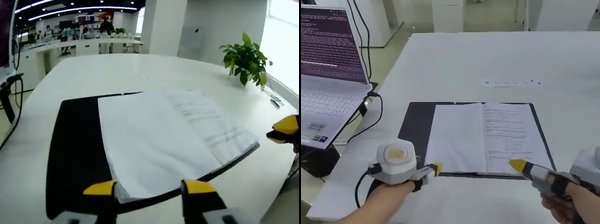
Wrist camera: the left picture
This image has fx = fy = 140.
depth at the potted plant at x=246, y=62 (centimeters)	66.9
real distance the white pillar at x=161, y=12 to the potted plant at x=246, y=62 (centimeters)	238.2
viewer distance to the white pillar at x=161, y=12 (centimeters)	223.0
